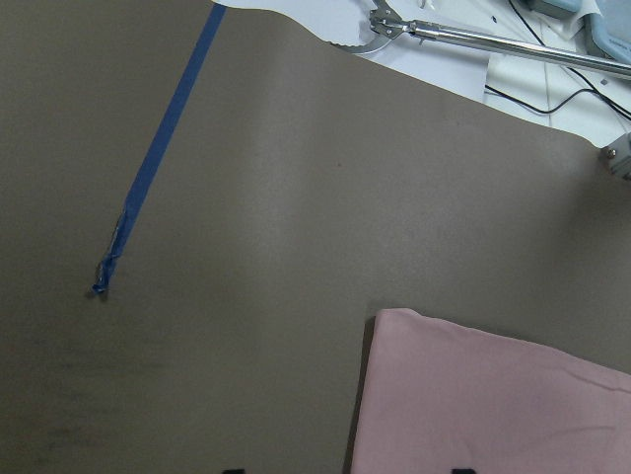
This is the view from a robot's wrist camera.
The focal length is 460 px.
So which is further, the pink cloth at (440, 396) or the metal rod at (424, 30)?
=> metal rod
